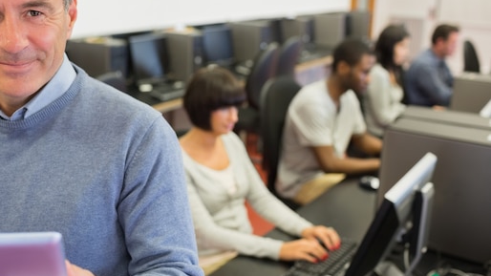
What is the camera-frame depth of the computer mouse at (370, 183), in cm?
230.9
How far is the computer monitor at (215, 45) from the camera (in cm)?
505.5
